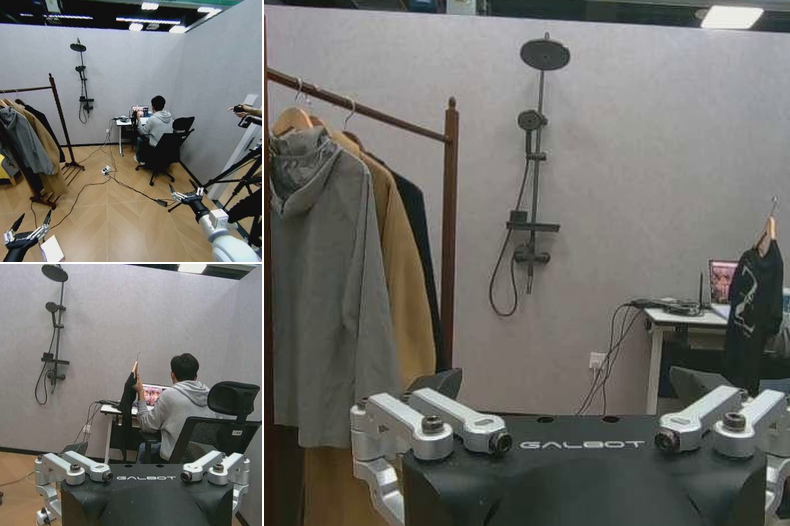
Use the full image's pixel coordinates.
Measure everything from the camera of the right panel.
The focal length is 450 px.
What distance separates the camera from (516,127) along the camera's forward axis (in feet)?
8.00

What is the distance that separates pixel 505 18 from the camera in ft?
7.84

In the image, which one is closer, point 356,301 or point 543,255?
point 356,301

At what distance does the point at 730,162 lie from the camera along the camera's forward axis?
238.4 centimetres

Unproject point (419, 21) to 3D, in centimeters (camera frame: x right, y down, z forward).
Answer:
(-56.6, -127.6, 242.7)

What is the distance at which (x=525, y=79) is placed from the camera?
2.42m

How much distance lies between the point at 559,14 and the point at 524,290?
13.242 ft

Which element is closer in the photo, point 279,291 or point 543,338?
point 279,291

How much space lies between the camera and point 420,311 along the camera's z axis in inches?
42.29

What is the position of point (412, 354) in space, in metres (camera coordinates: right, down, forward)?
(-0.266, 0.214, 1.059)

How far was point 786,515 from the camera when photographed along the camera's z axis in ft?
5.71

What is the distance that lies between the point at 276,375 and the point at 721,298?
1.92m

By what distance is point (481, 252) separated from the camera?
98.33 inches

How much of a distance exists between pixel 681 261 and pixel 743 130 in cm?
76.9

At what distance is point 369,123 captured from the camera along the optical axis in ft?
8.08

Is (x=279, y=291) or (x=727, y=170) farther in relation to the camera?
(x=727, y=170)

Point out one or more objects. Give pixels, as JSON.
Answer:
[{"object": "garment", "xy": [755, 304]}]

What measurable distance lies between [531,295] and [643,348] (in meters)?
0.68
